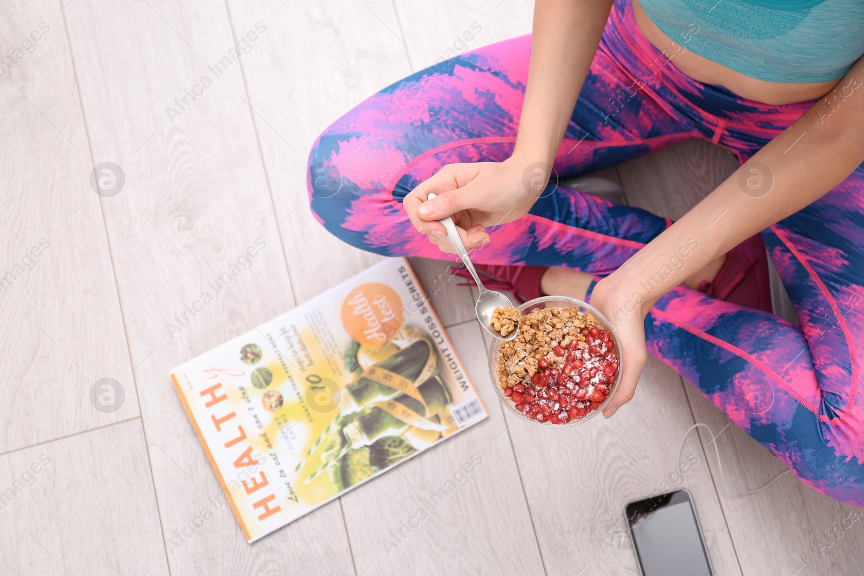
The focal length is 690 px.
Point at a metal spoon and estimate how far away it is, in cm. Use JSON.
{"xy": [486, 295], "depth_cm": 62.2}
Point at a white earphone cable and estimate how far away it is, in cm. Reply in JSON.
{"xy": [721, 463], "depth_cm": 74.3}
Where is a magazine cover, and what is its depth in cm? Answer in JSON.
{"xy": [326, 395], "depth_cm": 74.6}
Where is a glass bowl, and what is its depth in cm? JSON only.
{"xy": [558, 305], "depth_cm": 61.4}
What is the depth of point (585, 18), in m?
0.573
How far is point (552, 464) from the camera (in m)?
0.743
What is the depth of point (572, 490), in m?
0.740
